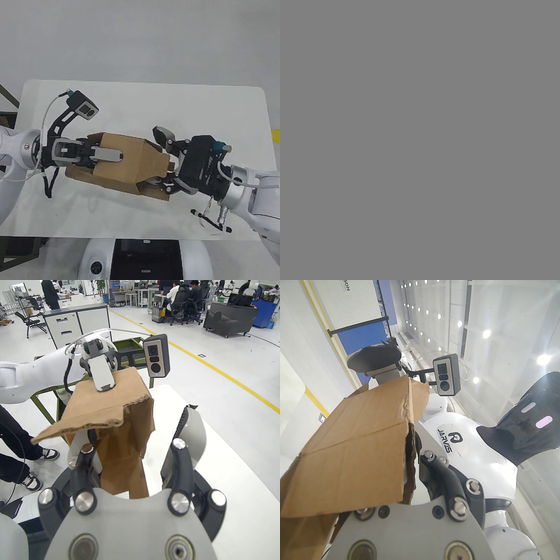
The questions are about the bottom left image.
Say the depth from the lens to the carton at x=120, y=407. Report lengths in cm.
roughly 10.1 centimetres
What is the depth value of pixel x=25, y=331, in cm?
roughly 354.9 centimetres
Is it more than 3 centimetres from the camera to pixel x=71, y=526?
yes
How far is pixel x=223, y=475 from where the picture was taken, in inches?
roughly 18.2 inches
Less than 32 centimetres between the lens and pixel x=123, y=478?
yes
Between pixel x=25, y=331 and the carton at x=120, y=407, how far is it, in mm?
roughly 5738 millimetres
